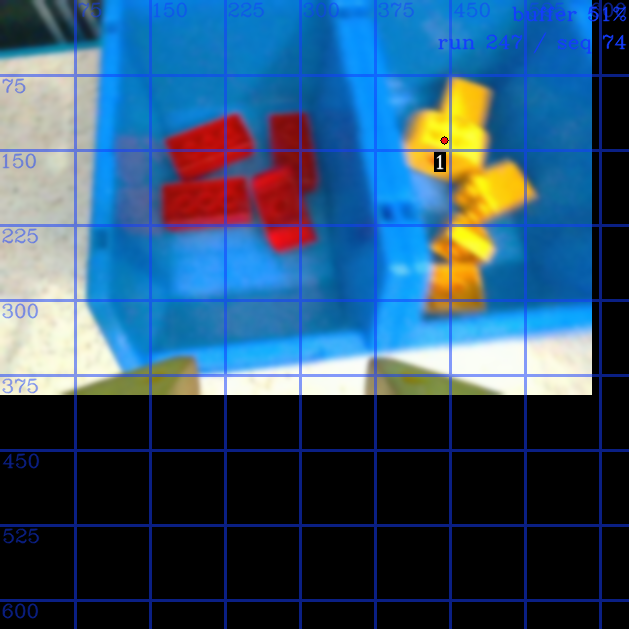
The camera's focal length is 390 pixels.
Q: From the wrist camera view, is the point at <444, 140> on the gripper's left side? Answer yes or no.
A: No
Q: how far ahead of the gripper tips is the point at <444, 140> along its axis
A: Approximately 8.9 inches
